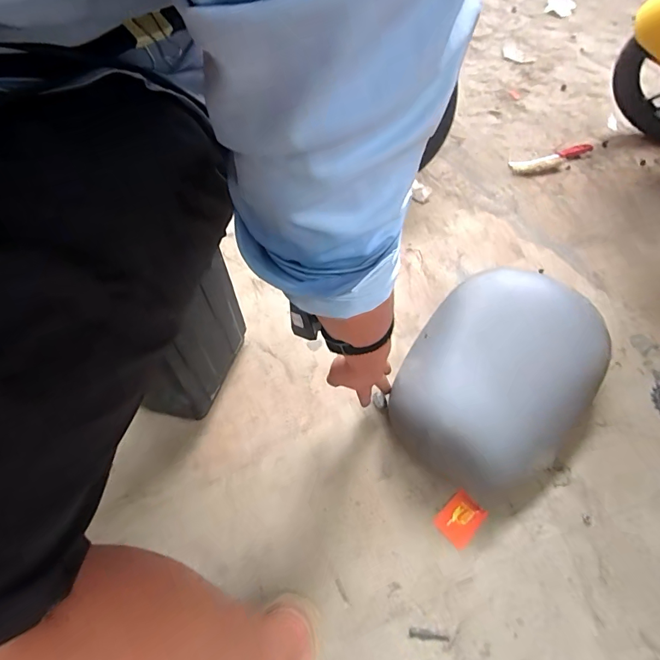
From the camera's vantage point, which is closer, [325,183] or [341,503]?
[325,183]

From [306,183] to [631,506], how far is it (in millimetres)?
672

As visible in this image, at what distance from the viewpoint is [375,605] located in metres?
0.537

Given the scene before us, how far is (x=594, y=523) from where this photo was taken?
587 millimetres

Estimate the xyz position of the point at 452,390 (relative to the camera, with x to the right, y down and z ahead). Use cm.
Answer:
(18.8, 9.2, 63.3)

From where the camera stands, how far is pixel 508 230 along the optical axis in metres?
0.919

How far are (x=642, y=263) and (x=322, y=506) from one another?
32.23 inches

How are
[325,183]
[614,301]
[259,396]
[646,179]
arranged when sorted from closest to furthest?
[325,183], [259,396], [614,301], [646,179]

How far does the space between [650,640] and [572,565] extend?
10.4 cm

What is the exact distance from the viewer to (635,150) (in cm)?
104.4

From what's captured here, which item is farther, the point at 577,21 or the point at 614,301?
the point at 577,21

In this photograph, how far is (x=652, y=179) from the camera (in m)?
1.021

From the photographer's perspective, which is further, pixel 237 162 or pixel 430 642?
pixel 430 642

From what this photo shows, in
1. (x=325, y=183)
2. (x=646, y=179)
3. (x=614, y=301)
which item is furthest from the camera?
(x=646, y=179)

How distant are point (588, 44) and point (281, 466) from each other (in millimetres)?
1646

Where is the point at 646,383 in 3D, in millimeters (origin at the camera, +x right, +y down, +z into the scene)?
(542, 91, 710)

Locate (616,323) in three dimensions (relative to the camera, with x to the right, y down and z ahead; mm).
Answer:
(543, -12, 785)

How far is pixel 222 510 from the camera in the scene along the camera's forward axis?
612 millimetres

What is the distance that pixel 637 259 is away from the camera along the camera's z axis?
0.868 m

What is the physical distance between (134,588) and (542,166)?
1.166 meters

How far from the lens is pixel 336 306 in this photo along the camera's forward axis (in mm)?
316

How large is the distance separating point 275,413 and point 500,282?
1.432ft

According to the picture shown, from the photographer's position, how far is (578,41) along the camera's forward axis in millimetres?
1391
